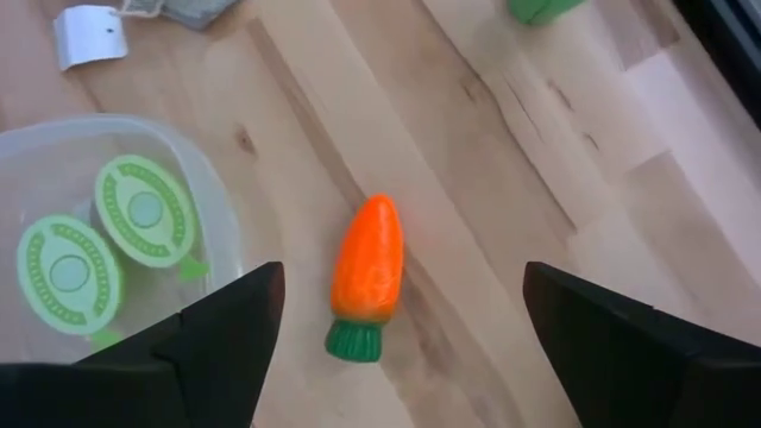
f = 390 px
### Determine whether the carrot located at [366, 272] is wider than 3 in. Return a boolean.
false

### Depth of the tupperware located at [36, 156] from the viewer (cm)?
Depth: 21.2 cm.

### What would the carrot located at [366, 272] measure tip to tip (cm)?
Roughly 9.8 cm.

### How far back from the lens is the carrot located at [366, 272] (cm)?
About 22.1 cm.

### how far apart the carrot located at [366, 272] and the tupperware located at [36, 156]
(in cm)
Looks like 19.3 cm.

